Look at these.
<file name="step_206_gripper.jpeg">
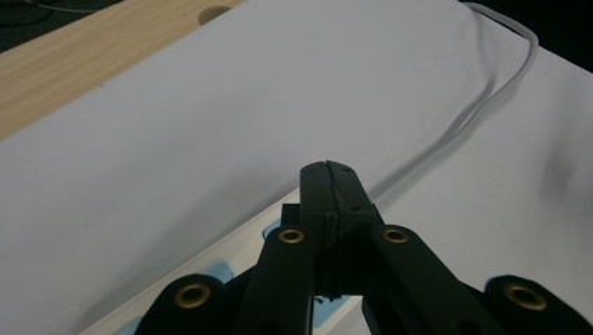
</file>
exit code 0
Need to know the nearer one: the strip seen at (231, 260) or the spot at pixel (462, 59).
The strip seen at (231, 260)

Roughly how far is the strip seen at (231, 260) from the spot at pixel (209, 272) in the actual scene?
1.2 cm

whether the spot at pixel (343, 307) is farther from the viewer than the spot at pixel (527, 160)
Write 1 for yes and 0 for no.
0

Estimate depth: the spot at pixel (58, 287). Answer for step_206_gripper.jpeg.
16.4 cm

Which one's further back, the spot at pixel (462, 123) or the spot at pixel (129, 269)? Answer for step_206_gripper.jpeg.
The spot at pixel (462, 123)

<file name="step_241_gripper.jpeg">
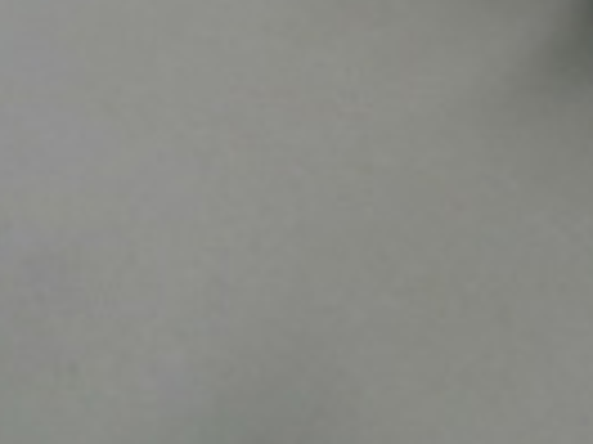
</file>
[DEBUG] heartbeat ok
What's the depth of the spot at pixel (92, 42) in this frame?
25.3 cm

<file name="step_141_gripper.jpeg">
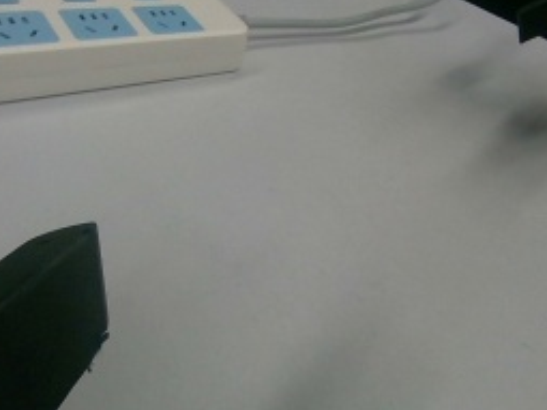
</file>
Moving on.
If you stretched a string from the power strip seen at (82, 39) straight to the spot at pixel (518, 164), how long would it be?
28.8 cm

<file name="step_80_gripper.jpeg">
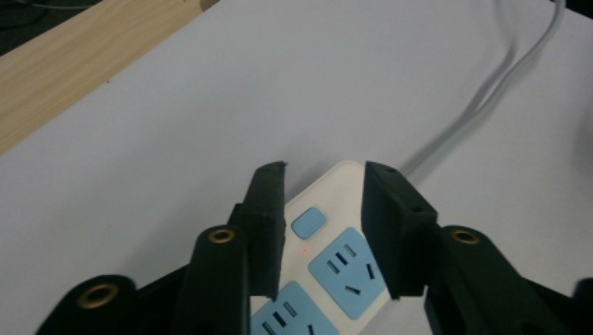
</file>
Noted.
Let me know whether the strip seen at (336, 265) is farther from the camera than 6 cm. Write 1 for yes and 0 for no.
1

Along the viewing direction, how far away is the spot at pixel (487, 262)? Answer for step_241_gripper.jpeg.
25.7 cm

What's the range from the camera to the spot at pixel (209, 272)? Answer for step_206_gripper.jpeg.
15.2 cm

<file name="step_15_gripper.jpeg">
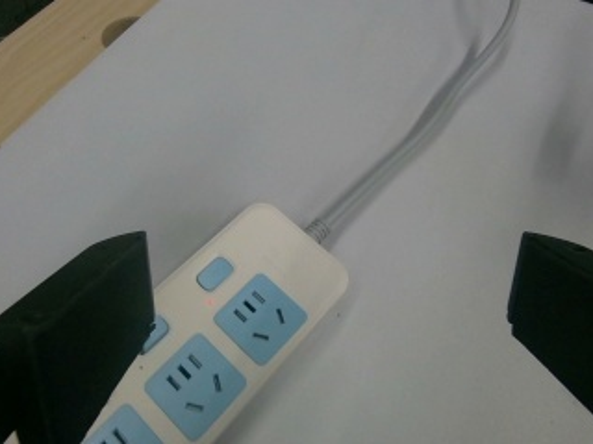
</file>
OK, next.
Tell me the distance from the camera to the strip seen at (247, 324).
19.6 cm

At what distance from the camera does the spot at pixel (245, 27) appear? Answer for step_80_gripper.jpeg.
26.5 cm

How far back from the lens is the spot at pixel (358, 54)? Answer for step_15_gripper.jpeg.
32.6 cm

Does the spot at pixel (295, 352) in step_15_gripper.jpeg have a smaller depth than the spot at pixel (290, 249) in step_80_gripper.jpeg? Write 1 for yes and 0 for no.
0

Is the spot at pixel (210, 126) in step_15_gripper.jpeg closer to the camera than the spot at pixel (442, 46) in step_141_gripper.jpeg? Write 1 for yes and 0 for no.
1

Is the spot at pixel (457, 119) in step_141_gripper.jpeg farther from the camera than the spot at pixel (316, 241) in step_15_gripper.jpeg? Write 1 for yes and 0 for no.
1

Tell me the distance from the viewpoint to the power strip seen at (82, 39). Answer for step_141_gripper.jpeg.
24.7 cm

